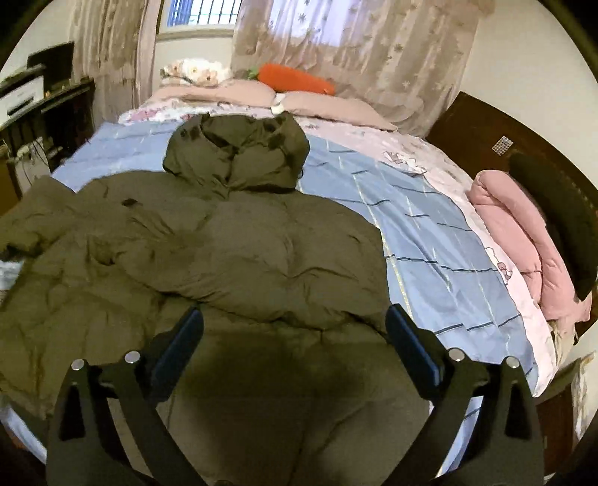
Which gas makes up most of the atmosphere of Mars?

Carbon dioxide

How far back from the lens is the orange carrot plush near [295, 80]? Answer in inches. Answer in JSON.

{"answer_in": 44.5}

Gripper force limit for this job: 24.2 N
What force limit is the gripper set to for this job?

The gripper force limit is 24.2 N.

Estimate depth: the bed near [430, 224]. Answer in inches. Answer in JSON.

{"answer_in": 20.5}

At what distance from the camera does pixel [314, 392] appear? Answer in inches. Answer in JSON.

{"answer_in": 7.6}

depth of pixel [227, 308]
Answer in inches. Answer in JSON.

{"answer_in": 9.5}

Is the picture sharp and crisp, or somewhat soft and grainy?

Somewhat soft and grainy

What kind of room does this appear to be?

A bedroom

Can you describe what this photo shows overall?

A dark olive padded jacket is spread out on a bed with a blue cover, and two gripper fingers reach in from the bottom of the view. Pink pillows and an orange carrot-shaped cushion lie at the far side, below a curtained window. A pink padded item and a black one rest by the dark headboard on the right.

